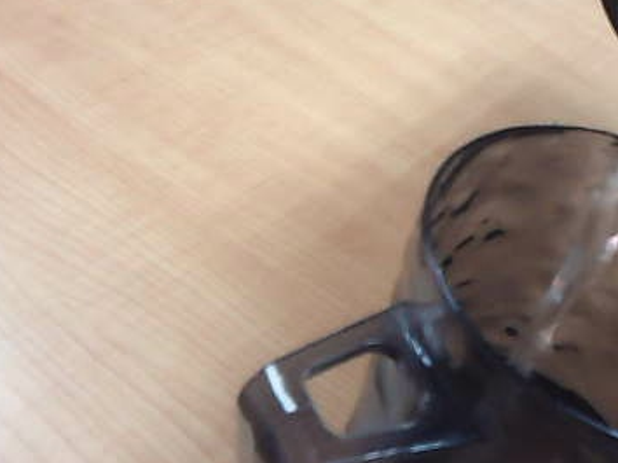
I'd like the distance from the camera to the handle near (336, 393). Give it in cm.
20.9 cm

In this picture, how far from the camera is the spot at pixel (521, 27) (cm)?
39.0 cm

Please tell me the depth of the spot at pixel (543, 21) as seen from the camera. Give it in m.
0.398 m

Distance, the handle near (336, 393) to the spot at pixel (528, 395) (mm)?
107 mm

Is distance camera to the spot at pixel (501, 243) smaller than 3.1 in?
no

